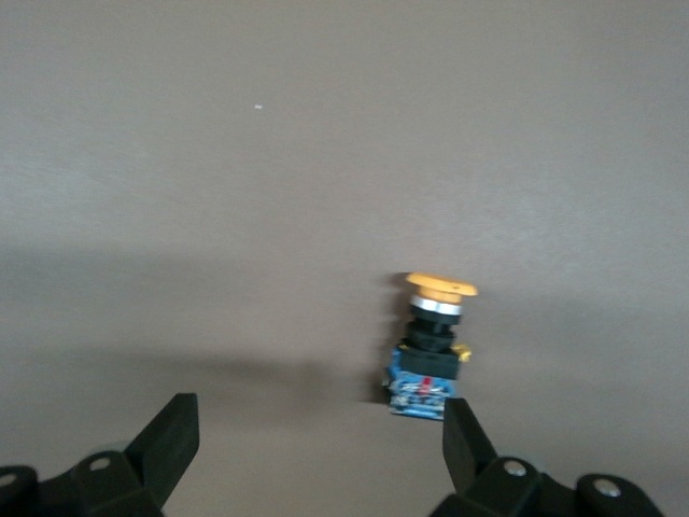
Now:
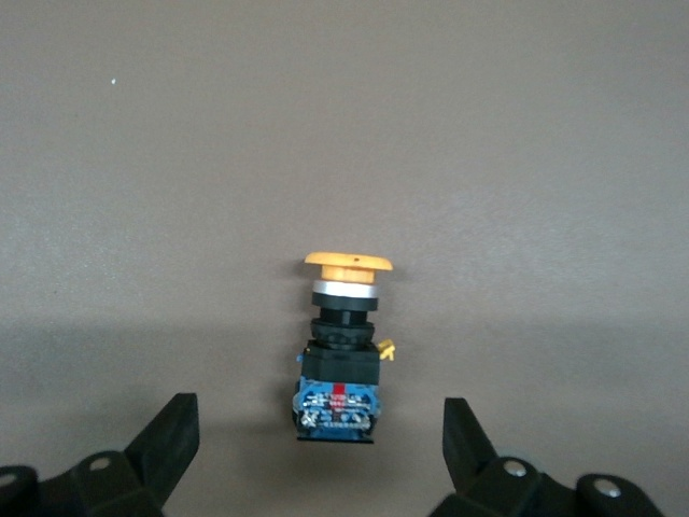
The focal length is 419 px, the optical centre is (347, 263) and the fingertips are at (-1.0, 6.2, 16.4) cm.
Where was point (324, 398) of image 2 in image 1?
[415, 386]
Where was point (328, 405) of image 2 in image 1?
[418, 391]
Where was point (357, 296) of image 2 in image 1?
[447, 313]
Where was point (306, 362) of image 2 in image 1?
[403, 358]
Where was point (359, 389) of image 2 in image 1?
[441, 382]
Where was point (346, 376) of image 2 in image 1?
[433, 371]
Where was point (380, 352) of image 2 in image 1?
[459, 356]
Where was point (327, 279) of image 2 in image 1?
[424, 297]
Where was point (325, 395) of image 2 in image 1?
[416, 384]
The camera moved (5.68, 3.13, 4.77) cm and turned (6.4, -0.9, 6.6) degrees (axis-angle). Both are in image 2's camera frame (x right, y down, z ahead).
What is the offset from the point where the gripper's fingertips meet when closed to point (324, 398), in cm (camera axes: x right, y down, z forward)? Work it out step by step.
In image 1: (415, 386)
Lens distortion: small
Without the rotation = (415, 386) rotated by (-6.4, 0.9, -6.6) degrees = (442, 430)
Disparity in x = 442 - 324 = 118 px
Pixels from centre = 442 - 347 = 95 px
Depth = (focal length * move right - pixels from centre * move ahead) / disparity = (419 * 5.68 - 95 * 4.77) / 118 = (2379.92 - 453.15) / 118 = 1926.77 / 118 = 16.3 cm
Right of the camera = (x - centre x) * depth / focal length = (324 - 347) * 16.3 / 419 = -0.9 cm
Down from the camera = (y - centre y) * depth / focal length = (398 - 263) * 16.3 / 419 = 5.3 cm
From the fingertips = (right, down, depth) - fingertips = (-0.9, 5.3, 16.3) - (-1.0, 6.2, 16.4) = (0.1, -0.9, -0.1) cm
Between the fingers? yes
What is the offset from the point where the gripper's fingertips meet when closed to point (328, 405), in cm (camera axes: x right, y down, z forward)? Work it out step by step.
In image 1: (418, 391)
Lens distortion: small
Without the rotation = (418, 391) rotated by (-6.4, 0.9, -6.6) degrees = (445, 435)
Disparity in x = 445 - 328 = 117 px
Pixels from centre = 445 - 347 = 98 px
Depth = (focal length * move right - pixels from centre * move ahead) / disparity = (419 * 5.68 - 98 * 4.77) / 117 = (2379.92 - 467.46) / 117 = 1912.46 / 117 = 16.3 cm
Right of the camera = (x - centre x) * depth / focal length = (328 - 347) * 16.3 / 419 = -0.7 cm
Down from the camera = (y - centre y) * depth / focal length = (405 - 263) * 16.3 / 419 = 5.5 cm
From the fingertips = (right, down, depth) - fingertips = (-0.7, 5.5, 16.3) - (-1.0, 6.2, 16.4) = (0.3, -0.7, -0.1) cm
Between the fingers? yes
